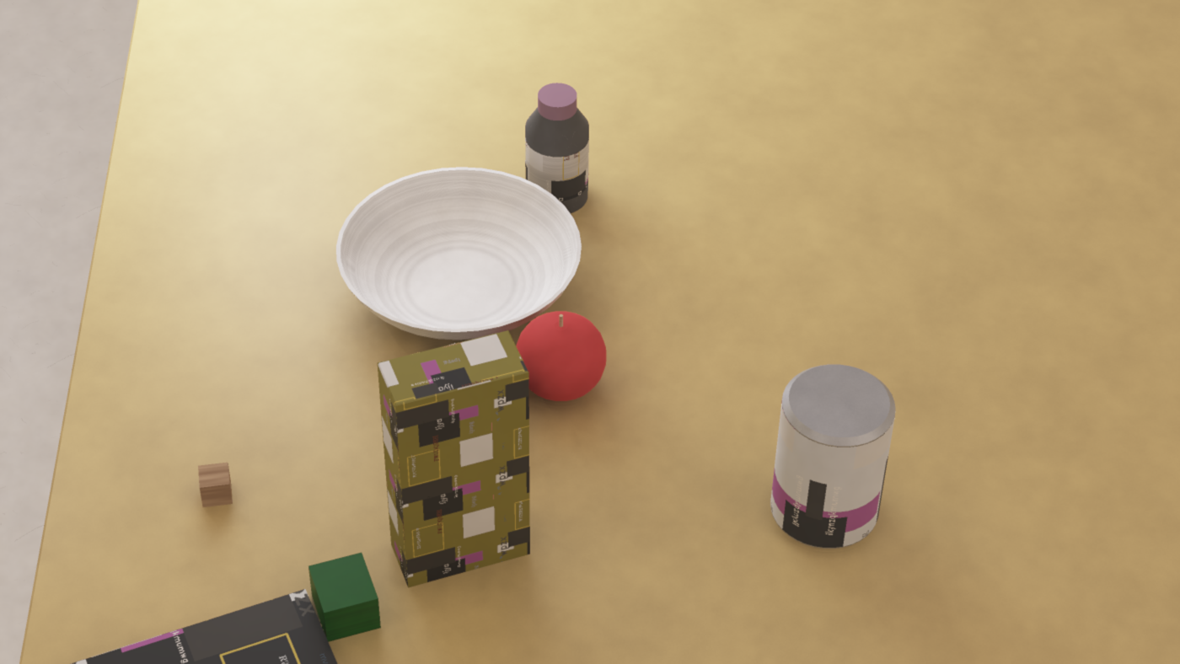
Input: Looking at the picture, what's the actual width of the block located at x=345, y=597? Tell me briefly.
Output: It measures about 0.04 meters.
Input: Looking at the picture, what's the actual width of the bottle? Tell me briefly.
Output: It measures about 0.05 meters.
Input: Looking at the picture, what's the actual width of the can? Tell me briefly.
Output: It measures about 0.07 meters.
Input: Let me know the depth of the can. Tell me briefly.
Output: I'd say 1.39 meters.
Input: hmm, the bottle or the can, which one is actually larger
Tell me briefly.
Output: Larger one: the can.
Input: please estimate depth for the block located at x=345, y=597
Tell me briefly.
Output: Close to 1.39 meters.
